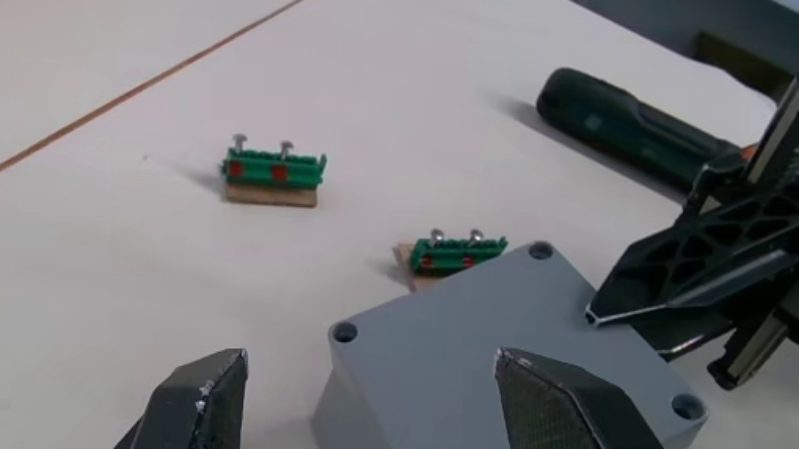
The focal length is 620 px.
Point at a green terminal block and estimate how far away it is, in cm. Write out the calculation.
Pixel: (283, 170)
Endpoints: (226, 158), (322, 172)
Span in the image = sqrt((322 - 226)^2 + (172 - 158)^2) = 97 px
Actual span ≈ 4.5 cm
Depth = focal length * actual span / span in the image = 620 * 4.5 / 97 = 28.8 cm
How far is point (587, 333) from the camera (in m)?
0.17
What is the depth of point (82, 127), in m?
0.29
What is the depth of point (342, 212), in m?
0.30
